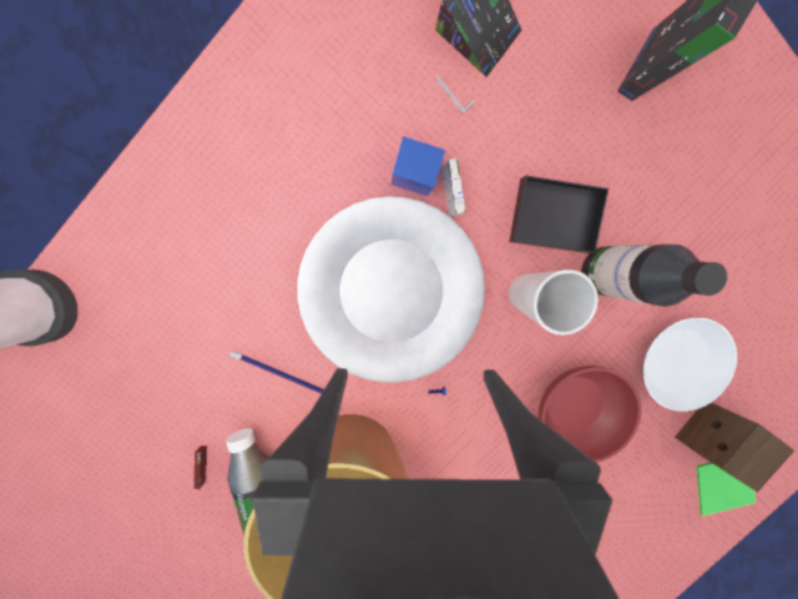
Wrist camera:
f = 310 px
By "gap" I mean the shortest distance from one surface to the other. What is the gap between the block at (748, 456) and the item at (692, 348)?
0.7 inches
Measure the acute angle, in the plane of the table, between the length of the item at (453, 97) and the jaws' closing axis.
48 degrees
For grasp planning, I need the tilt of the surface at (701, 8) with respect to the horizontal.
90 degrees
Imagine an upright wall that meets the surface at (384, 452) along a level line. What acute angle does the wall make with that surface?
11 degrees
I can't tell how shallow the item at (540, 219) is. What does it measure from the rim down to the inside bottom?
0.6 inches
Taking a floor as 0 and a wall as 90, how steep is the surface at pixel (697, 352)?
0 degrees
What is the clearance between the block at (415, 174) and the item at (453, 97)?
2.5 inches
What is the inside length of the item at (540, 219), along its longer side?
4.0 inches
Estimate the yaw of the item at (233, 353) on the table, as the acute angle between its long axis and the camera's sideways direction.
26 degrees
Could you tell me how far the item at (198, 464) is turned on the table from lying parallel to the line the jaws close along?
84 degrees
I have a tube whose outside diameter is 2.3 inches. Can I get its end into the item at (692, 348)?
yes
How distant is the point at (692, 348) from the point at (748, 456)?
5.3 inches
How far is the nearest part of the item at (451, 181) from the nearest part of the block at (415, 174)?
0.3 inches
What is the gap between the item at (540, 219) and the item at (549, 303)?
1.4 inches
